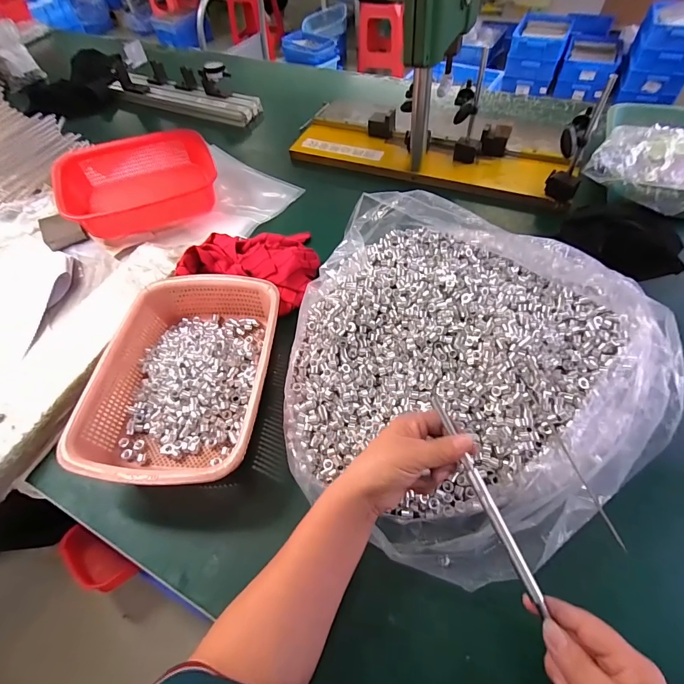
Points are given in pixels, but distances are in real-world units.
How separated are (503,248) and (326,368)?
0.322m

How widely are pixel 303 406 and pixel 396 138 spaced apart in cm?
67.4

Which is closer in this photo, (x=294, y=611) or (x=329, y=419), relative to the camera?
(x=294, y=611)

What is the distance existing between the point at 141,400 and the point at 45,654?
106.4 cm

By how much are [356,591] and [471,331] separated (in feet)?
1.085

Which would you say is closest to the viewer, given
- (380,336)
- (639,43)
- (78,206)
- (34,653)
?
(380,336)

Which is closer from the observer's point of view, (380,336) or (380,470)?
(380,470)

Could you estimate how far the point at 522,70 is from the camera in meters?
2.134

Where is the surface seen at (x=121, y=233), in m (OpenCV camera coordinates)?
(-0.438, -0.216, 0.734)

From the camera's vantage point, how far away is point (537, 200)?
2.246ft

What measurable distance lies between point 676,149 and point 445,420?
64.8cm

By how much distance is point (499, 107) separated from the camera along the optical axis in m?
0.889

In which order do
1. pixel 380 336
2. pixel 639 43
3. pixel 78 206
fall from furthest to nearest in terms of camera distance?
pixel 639 43 > pixel 78 206 > pixel 380 336

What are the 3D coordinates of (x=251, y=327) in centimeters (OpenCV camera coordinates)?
(-14.1, -2.3, 57.5)

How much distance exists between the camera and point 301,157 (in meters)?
0.846

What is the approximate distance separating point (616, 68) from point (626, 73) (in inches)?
2.33

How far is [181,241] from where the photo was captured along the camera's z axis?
70.9 cm

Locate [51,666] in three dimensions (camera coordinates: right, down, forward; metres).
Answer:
(-0.780, 0.871, 0.992)

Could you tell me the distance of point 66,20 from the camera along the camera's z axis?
5.963 ft

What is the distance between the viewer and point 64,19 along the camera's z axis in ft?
5.915

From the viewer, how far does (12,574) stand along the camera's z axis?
1076 mm

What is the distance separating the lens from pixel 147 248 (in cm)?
64.5
